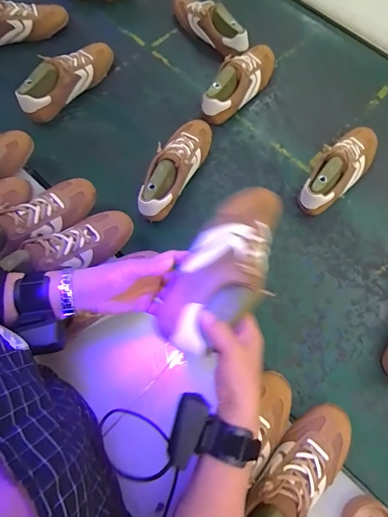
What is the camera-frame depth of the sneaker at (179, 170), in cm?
75.1
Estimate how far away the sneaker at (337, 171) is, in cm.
76.7
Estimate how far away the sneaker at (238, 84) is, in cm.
84.5
